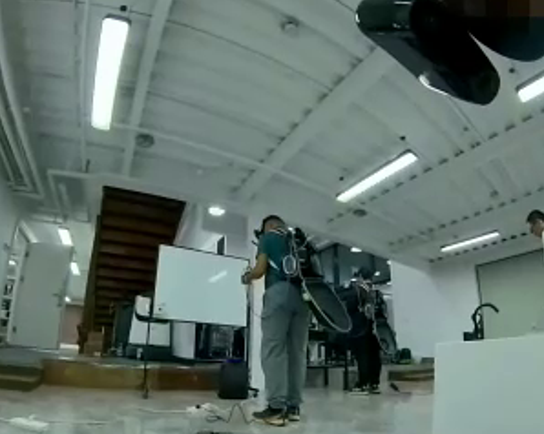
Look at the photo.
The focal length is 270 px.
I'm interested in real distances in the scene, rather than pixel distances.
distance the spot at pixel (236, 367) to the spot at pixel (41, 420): 191 centimetres.
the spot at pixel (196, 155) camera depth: 344 centimetres.
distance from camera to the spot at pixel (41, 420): 89 centimetres.
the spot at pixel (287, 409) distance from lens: 162 centimetres.
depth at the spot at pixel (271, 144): 336 centimetres.
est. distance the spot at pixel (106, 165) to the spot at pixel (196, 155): 120 centimetres.
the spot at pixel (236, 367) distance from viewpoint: 248 centimetres.
